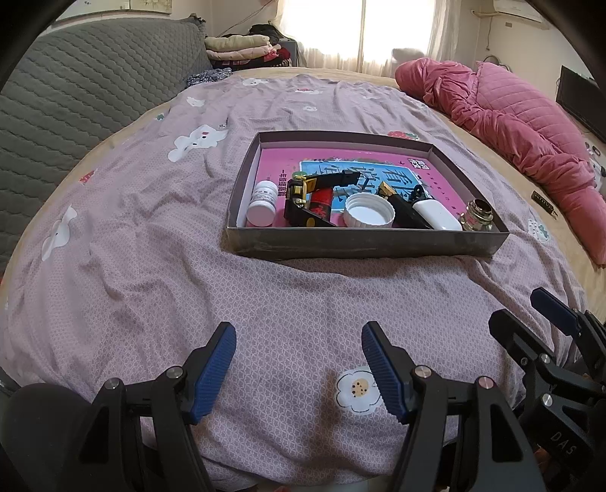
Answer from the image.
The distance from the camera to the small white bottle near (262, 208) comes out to 0.200 meters.
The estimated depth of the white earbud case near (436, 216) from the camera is 0.204 meters.
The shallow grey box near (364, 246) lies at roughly 0.192 meters from the camera.
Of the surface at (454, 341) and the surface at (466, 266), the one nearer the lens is the surface at (454, 341).
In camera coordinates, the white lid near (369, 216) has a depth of 0.212 meters.
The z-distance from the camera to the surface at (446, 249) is 0.198 meters.
